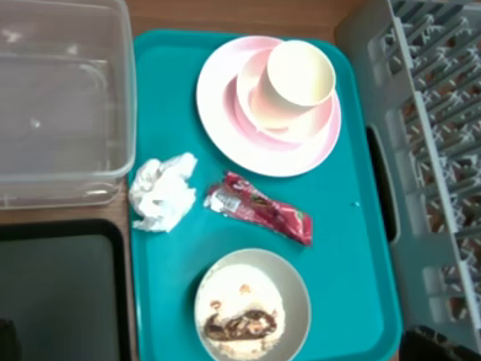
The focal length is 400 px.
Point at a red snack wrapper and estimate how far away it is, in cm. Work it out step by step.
Position in the image: (236, 199)
Opposite edges: (210, 187), (311, 225)
Size in the image = sqrt((311 - 210)^2 + (225 - 187)^2) = 108 px
True size ≈ 12.7 cm
Distance from the camera = focal length * true size / size in the image = 400 * 12.7 / 108 = 47.0 cm
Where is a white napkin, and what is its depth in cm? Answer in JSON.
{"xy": [162, 197], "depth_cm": 37.8}
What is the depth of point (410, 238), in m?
0.456
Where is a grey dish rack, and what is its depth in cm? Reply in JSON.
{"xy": [432, 69], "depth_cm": 51.9}
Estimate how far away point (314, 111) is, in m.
0.455
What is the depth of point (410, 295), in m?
0.460
